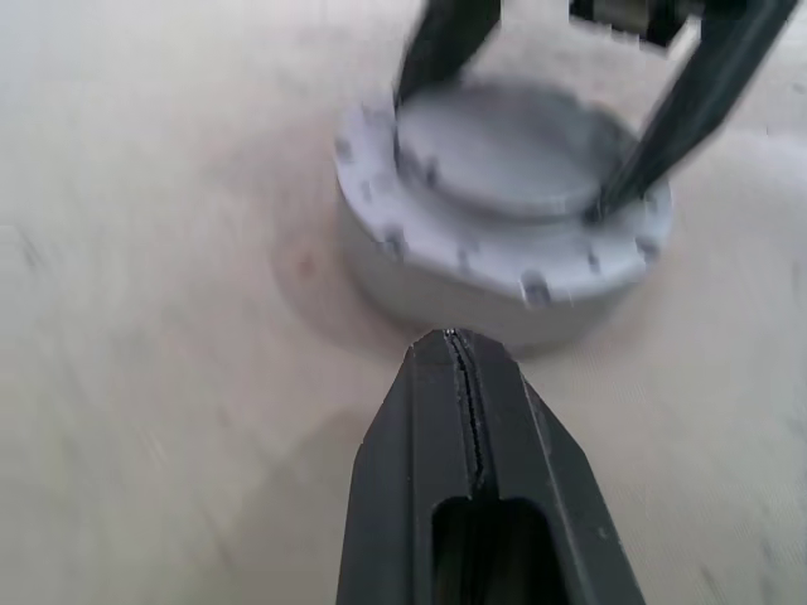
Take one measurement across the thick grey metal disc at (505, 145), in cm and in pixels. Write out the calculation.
Physical span ≈ 6.3 cm
Edge pixels: (398, 119), (609, 172)
Span in the image = √((609 − 398)² + (172 − 119)²) = 218 px
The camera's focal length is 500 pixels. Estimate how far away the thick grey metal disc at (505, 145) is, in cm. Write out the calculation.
Depth = focal length × physical span ÷ span in the image = 500 × 6.3 ÷ 218 = 14.4 cm
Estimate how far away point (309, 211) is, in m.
0.176
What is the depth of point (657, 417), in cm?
13.6
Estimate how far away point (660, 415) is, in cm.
13.6
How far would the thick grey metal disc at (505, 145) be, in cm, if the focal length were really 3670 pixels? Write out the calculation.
Depth = focal length × physical span ÷ span in the image = 3670 × 6.3 ÷ 218 = 106.1 cm
